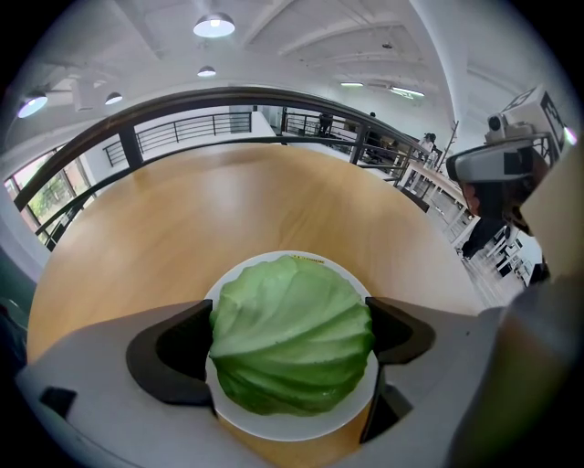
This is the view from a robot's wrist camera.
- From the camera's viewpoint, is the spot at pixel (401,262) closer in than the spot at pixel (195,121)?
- yes
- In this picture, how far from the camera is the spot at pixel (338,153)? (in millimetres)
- approximately 3828 millimeters
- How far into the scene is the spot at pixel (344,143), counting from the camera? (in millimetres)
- approximately 821 millimeters
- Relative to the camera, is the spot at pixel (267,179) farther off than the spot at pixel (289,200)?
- yes
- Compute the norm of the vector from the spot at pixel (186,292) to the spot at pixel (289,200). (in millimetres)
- approximately 181 millimeters
